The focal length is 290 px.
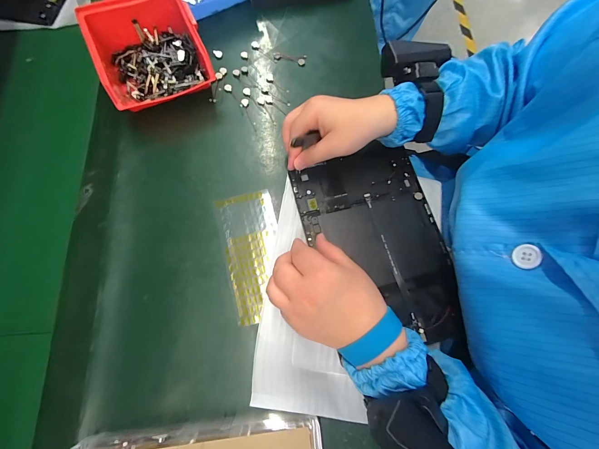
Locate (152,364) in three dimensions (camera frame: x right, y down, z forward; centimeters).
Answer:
(-15.2, 14.4, 29.6)

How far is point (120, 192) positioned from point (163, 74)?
15.9 cm

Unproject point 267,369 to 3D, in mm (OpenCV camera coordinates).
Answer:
(-31, 141, 278)

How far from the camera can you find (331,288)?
0.234 meters

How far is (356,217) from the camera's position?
34.9 cm

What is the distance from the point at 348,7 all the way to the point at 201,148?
1.057 feet

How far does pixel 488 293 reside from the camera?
0.795 ft

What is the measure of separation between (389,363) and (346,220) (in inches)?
6.51

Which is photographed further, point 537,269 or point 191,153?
point 191,153

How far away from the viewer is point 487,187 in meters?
0.274

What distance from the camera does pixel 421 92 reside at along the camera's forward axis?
302 mm

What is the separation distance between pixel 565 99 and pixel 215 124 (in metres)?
0.359

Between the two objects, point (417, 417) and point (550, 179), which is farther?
point (550, 179)

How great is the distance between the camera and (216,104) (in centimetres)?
38.7

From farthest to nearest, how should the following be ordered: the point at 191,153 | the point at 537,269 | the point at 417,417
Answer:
the point at 191,153 → the point at 537,269 → the point at 417,417

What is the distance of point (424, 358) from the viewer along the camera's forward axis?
0.782 ft

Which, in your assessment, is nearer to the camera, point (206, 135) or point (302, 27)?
point (206, 135)

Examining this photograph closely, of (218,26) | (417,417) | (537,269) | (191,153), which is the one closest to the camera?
(417,417)

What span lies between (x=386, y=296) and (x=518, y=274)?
0.422 feet

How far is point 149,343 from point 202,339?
5.4cm

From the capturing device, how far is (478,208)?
27.6 cm

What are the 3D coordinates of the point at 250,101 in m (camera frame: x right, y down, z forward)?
(-0.067, -0.167, 0.390)

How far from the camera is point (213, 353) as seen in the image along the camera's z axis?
0.306 m
